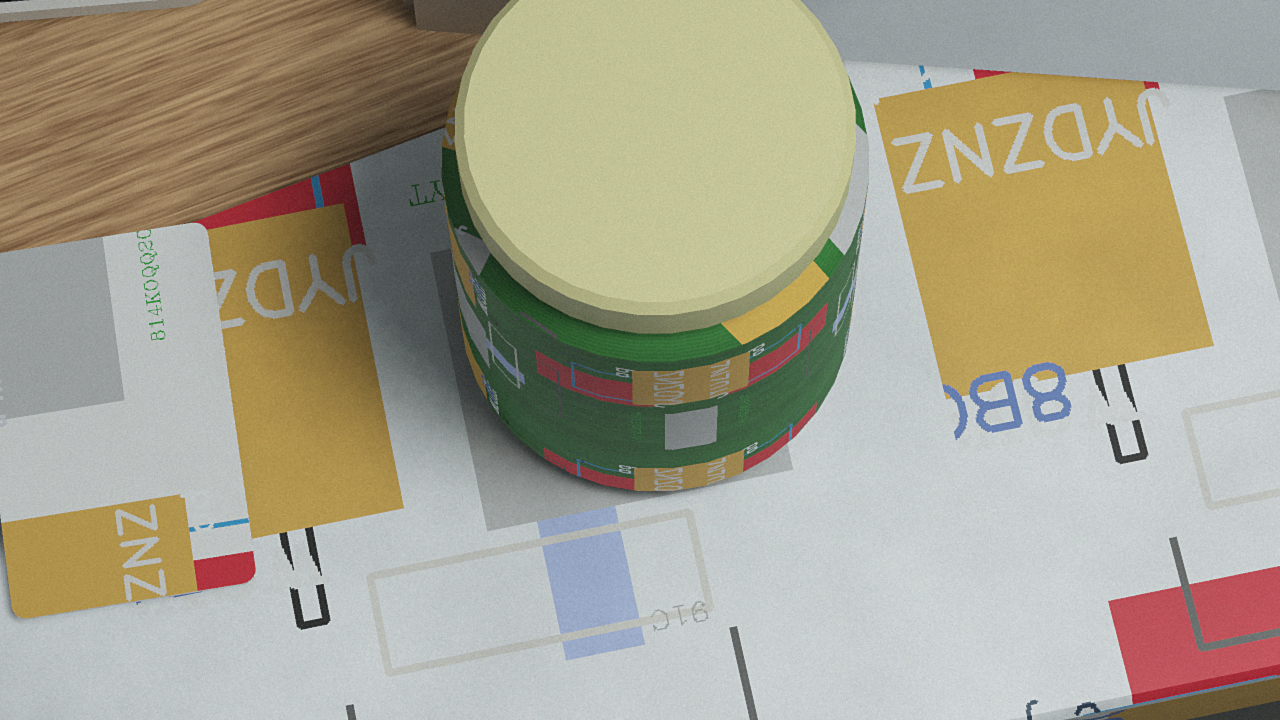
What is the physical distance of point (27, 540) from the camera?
0.940 m

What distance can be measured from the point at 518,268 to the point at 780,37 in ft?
0.233

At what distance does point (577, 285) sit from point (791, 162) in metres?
0.050

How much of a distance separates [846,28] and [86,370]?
7.36 inches

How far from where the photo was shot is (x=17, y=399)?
951 millimetres

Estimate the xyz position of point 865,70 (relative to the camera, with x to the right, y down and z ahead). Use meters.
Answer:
(0.052, -0.066, 0.978)

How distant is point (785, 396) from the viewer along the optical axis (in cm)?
90.8

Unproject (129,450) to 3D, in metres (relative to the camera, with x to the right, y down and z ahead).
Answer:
(-0.113, 0.020, 0.947)

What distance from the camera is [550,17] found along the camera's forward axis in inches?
33.83

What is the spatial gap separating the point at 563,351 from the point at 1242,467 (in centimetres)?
17.3

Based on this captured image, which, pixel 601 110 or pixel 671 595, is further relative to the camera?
pixel 671 595

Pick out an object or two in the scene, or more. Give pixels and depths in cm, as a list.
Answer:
- card (117,425): 94.9 cm

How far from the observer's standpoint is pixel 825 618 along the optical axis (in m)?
0.936

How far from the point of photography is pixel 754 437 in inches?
36.26

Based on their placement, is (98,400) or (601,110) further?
(98,400)

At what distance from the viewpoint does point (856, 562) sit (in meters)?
0.940

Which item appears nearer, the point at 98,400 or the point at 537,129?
the point at 537,129

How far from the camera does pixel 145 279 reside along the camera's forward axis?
960mm
